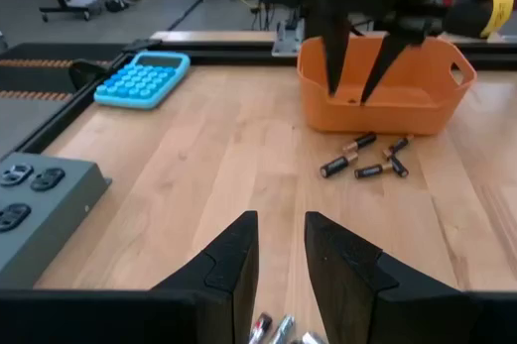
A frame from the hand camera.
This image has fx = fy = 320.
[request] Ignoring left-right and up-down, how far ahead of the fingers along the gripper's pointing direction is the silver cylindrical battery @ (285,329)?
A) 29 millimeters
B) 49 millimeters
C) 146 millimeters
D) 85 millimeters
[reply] D
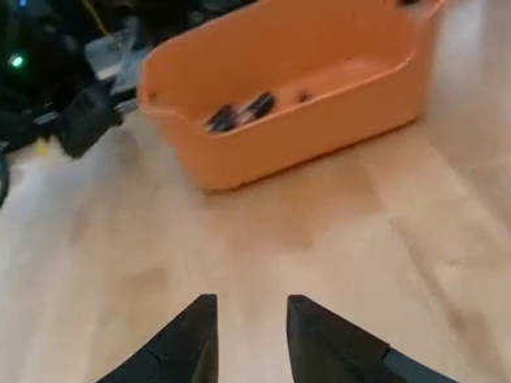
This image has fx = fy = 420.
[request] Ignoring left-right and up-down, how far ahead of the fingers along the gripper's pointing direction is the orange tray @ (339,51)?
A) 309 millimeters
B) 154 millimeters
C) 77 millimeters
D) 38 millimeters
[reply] A
